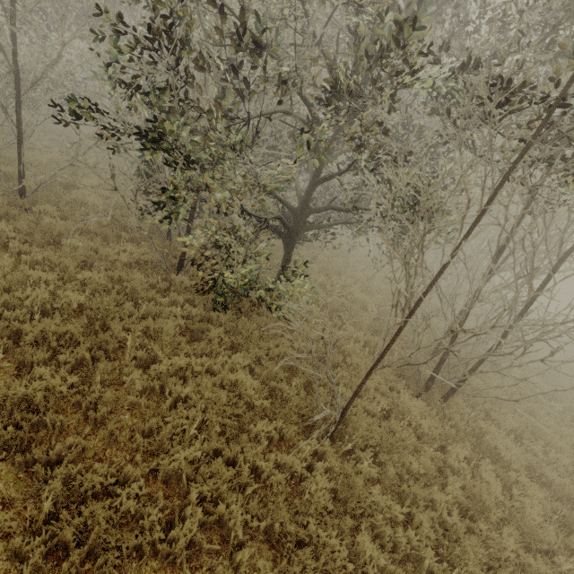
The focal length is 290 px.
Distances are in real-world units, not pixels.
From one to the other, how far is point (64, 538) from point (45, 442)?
132 centimetres

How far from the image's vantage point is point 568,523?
579 cm

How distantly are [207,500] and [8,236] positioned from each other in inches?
304

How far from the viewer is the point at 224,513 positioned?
369cm

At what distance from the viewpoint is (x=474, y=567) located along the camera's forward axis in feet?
13.6

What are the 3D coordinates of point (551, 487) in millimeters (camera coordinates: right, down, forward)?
(6004, 4556, 6523)

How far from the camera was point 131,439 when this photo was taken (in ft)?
14.0

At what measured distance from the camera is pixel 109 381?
4.93m

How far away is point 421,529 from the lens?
443cm

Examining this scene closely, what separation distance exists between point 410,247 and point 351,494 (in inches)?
152

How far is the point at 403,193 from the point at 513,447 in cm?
702

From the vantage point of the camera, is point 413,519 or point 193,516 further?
point 413,519

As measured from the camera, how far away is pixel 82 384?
4.70 metres

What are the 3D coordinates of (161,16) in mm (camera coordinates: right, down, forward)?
(-1673, -3616, 3838)

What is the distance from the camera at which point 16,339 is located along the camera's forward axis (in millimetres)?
4848

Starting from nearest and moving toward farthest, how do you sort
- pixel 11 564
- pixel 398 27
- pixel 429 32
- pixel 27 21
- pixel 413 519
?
pixel 11 564 → pixel 429 32 → pixel 398 27 → pixel 413 519 → pixel 27 21

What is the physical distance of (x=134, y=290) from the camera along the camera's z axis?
6.84 metres

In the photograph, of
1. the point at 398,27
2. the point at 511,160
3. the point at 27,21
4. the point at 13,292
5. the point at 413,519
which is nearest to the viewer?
the point at 398,27

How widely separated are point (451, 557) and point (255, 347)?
4.86 meters

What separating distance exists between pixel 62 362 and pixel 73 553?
2.75 meters

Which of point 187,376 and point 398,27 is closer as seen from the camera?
point 398,27

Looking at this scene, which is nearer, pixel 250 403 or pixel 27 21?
pixel 250 403

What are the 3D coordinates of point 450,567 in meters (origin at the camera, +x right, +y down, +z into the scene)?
(2.41, 4.12, 4.22)
